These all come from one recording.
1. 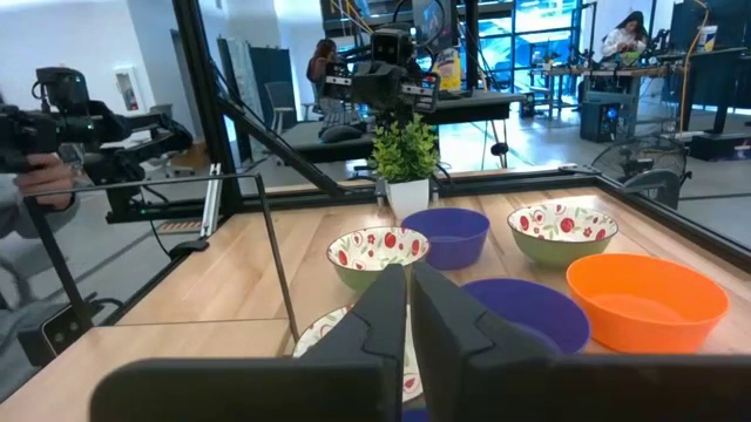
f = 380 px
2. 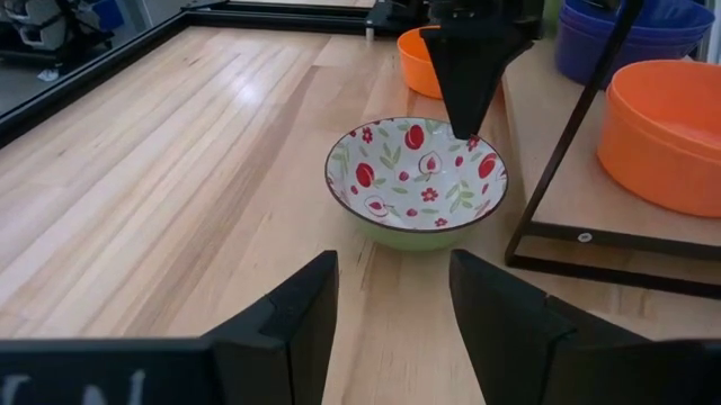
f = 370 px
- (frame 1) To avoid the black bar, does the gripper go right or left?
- right
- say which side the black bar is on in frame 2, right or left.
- right
